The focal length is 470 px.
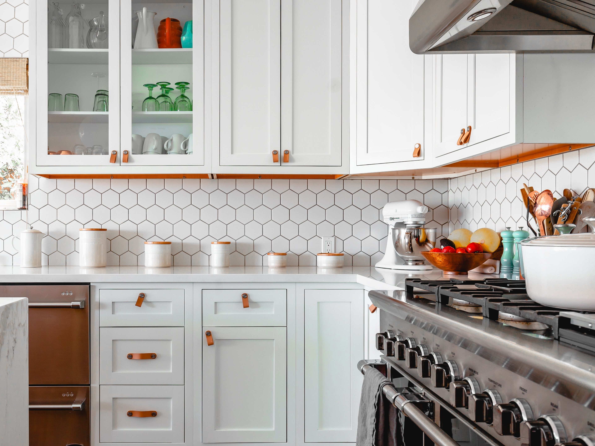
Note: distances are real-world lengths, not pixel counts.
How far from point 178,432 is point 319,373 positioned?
67 cm

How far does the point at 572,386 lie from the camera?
1.79 feet

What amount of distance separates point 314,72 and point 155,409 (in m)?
1.76

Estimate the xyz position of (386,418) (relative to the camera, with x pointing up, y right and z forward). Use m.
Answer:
(-0.46, 0.21, 1.12)

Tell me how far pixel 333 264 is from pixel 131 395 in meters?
1.13

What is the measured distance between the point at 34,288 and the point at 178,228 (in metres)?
0.81

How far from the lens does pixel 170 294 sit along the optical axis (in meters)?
2.14

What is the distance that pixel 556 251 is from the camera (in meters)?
0.76

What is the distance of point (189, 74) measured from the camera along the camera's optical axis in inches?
96.7

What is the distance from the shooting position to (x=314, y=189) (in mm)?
2742

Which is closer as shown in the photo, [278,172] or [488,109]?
[488,109]

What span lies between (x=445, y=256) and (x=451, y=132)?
0.49m

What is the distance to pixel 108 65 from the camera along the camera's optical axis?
8.01ft

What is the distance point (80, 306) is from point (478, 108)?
1.81 metres

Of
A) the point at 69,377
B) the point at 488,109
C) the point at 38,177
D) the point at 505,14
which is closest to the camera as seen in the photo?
the point at 505,14

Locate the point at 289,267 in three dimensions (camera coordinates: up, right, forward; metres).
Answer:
(-0.25, -0.05, 2.65)

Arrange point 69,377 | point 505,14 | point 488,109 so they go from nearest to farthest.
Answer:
point 505,14 < point 488,109 < point 69,377

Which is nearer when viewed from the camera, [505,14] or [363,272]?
[505,14]

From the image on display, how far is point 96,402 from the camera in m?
2.11

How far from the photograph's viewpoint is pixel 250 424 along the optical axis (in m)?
2.13

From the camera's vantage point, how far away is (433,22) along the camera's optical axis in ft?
3.94

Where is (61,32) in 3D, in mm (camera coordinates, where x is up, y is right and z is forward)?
(978, -1210, 2473)

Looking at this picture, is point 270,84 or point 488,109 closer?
point 488,109
